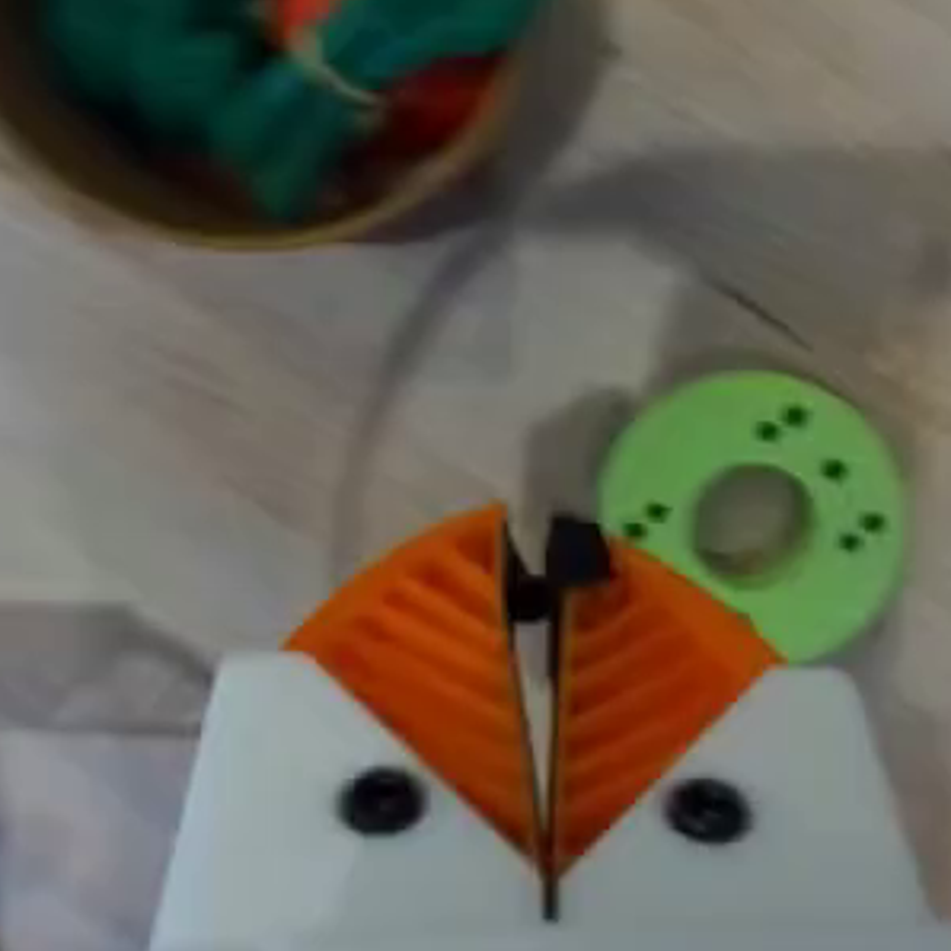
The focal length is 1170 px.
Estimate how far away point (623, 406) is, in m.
0.35
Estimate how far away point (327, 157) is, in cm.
27.4
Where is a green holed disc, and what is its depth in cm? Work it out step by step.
Location: (745, 426)
Endpoints: (650, 412), (894, 586)
Size in the image = √((894 - 650)² + (586 - 412)²) = 300 px
True size ≈ 8.7 cm
Distance = focal length × true size / size in the image = 1170 × 8.7 / 300 = 33.9 cm
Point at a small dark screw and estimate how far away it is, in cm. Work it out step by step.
Location: (384, 799)
Endpoints: (339, 801), (426, 801)
Size in the image = 426 - 339 = 87 px
True size ≈ 1.1 cm
Distance = focal length × true size / size in the image = 1170 × 1.1 / 87 = 14.8 cm
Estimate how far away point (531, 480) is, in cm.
36.0
